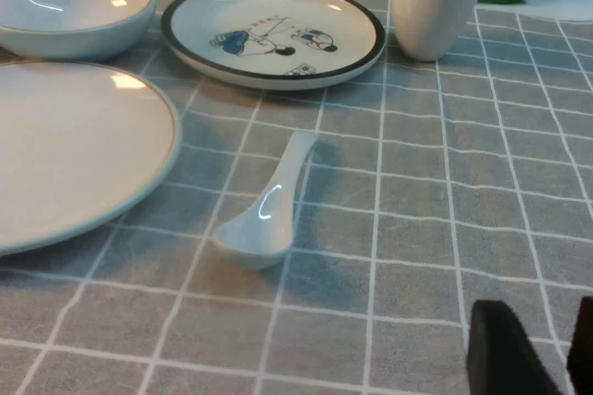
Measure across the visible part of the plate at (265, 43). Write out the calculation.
Actual size ≈ 17.0 cm
Edge pixels: (168, 44), (383, 44)
Apparent size = 383 - 168 = 215 px
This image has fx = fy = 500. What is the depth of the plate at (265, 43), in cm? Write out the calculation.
Depth = focal length · actual size / apparent size = 500 · 17.0 / 215 = 39.5 cm
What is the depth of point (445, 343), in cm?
24.8
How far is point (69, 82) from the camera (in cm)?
34.8
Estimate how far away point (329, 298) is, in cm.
25.9
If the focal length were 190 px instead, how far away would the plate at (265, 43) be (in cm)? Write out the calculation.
Depth = focal length · actual size / apparent size = 190 · 17.0 / 215 = 15.0 cm
